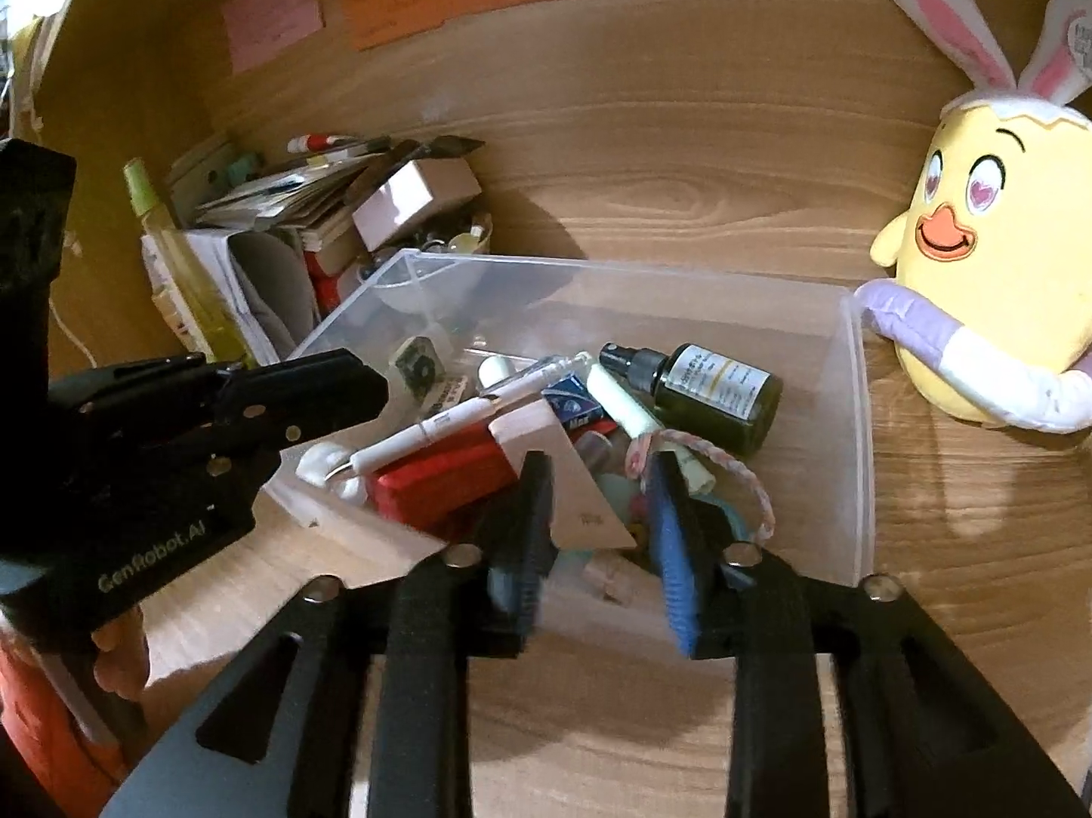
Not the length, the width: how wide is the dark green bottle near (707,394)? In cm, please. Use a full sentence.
Width-wise, the dark green bottle near (707,394) comes in at 4.0 cm.

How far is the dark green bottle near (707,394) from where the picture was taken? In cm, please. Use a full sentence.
The dark green bottle near (707,394) appears at a camera distance of 20.2 cm.

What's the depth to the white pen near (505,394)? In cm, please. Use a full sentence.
The camera sees the white pen near (505,394) at a depth of 22.9 cm.

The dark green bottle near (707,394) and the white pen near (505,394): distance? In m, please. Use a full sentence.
The segment joining the dark green bottle near (707,394) and the white pen near (505,394) has a length of 0.098 m.

